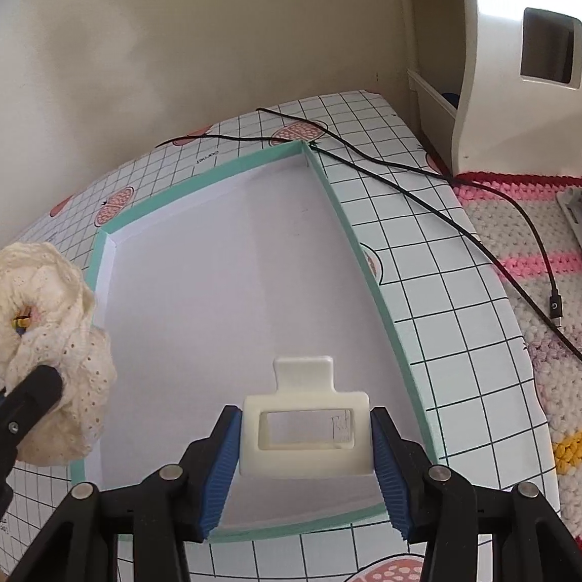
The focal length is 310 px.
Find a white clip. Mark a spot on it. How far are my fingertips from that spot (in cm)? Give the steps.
Where the fingertips would meet: pixel (304, 417), depth ~ 12.9 cm
White clip: pixel (305, 386), depth ~ 12.7 cm
Ahead = object depth - fingertip depth = 12.7 - 12.9 = -0.2 cm
Right of the fingertips ~ 0.1 cm
Down from the fingertips ~ -1.4 cm
Total distance = sqrt(ahead**2 + right**2 + down**2) = sqrt((-0.2)**2 + 0.1**2 + (-1.4)**2) = 1.4 cm
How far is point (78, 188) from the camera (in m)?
0.476
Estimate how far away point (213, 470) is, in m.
0.080
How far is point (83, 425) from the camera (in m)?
0.120
